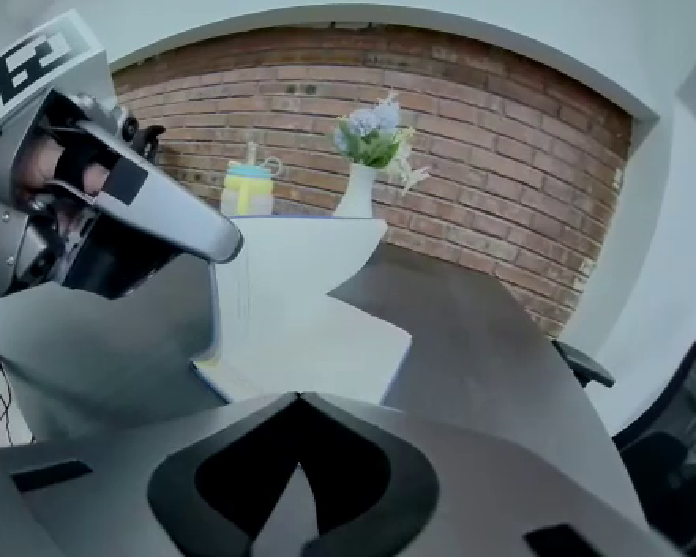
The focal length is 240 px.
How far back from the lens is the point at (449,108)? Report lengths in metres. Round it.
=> 0.62 m.
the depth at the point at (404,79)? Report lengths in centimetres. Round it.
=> 61 cm.
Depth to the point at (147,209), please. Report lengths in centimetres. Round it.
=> 8 cm.
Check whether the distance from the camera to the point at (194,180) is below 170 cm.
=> Yes.
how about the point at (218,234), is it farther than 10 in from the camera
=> No.
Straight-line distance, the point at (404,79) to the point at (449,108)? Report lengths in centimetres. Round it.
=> 16 cm.
